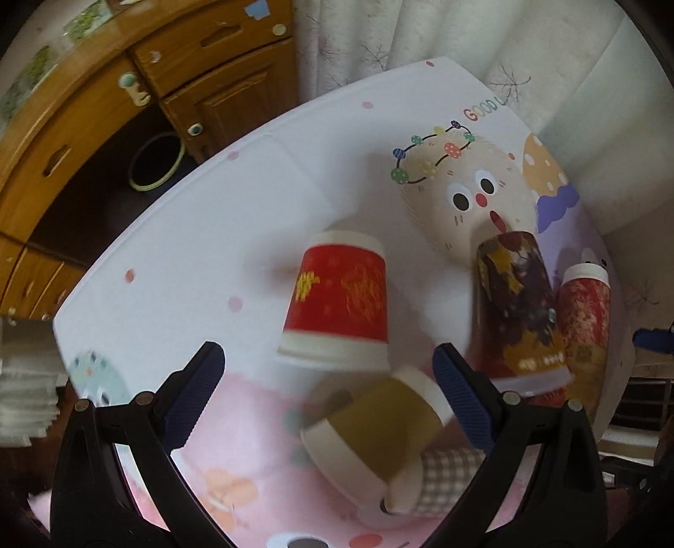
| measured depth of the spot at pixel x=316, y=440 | 0.13 metres |
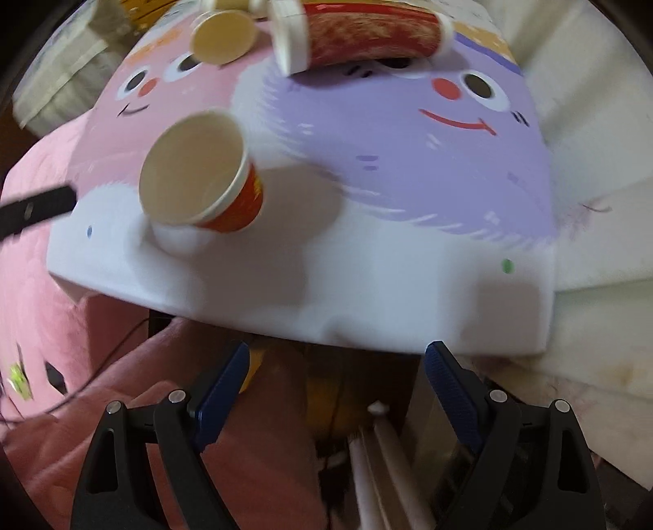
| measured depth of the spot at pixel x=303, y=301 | 0.18 metres |
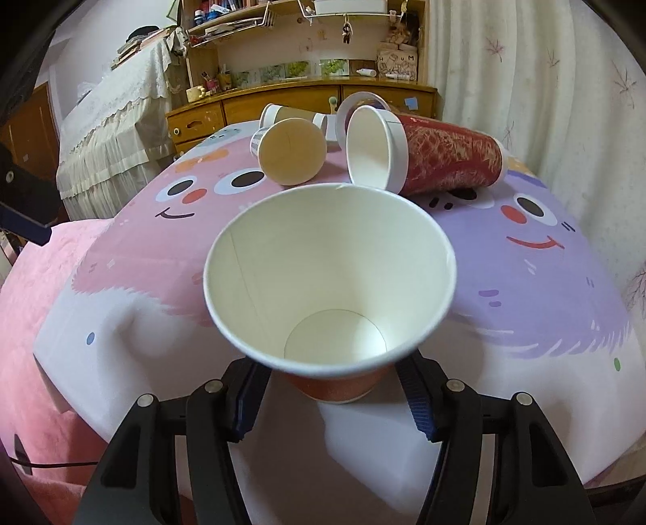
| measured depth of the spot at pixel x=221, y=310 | 0.06 metres |
